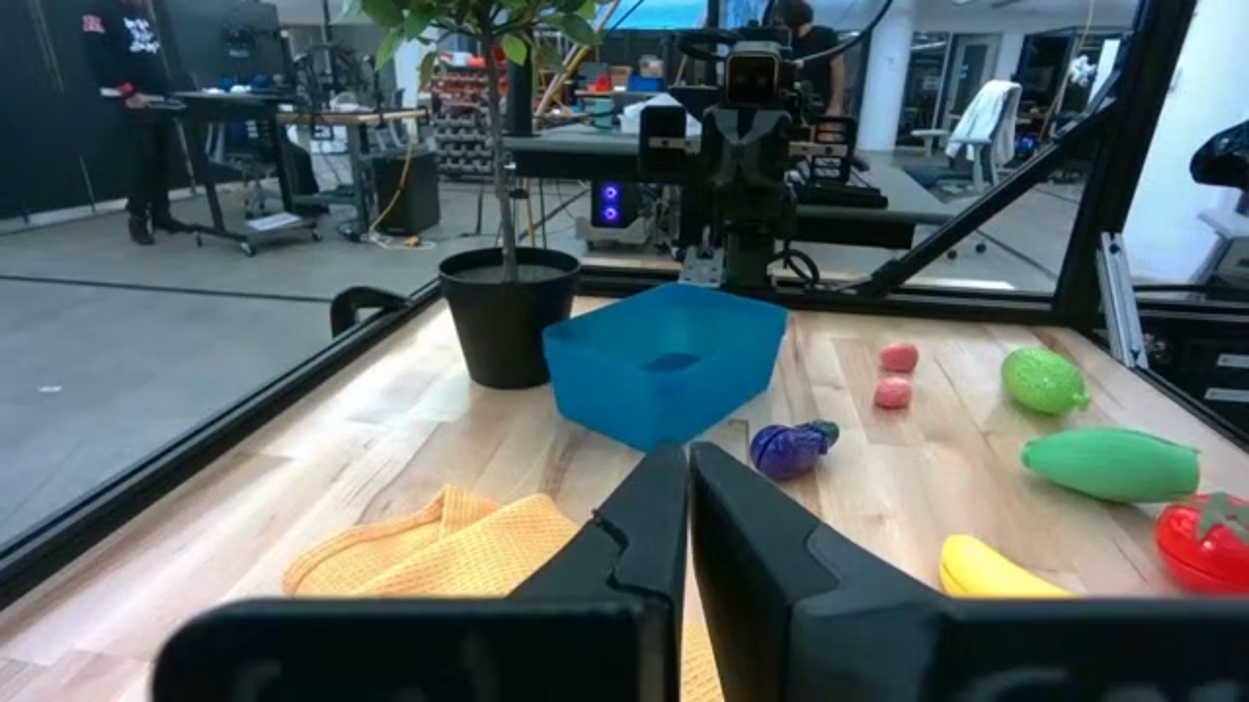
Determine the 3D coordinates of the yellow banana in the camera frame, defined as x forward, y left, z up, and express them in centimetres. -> [31.5, -17.5, -10.8]
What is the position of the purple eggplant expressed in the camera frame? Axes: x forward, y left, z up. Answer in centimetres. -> [44.2, -11.0, -6.3]
